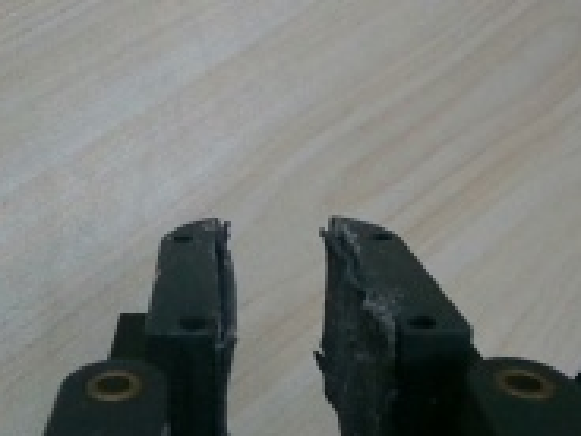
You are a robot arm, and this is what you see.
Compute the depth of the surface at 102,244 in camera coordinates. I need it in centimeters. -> The distance from the camera to the surface at 102,244 is 14.3cm.
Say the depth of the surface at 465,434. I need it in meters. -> The camera is separated from the surface at 465,434 by 0.074m.
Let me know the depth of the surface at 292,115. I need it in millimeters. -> The camera sees the surface at 292,115 at a depth of 170mm.
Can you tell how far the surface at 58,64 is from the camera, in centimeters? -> The surface at 58,64 is at a depth of 15.6cm.
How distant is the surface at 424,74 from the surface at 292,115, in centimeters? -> The estimated distance from the surface at 424,74 to the surface at 292,115 is 4.1cm.
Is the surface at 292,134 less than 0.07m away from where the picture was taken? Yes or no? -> no
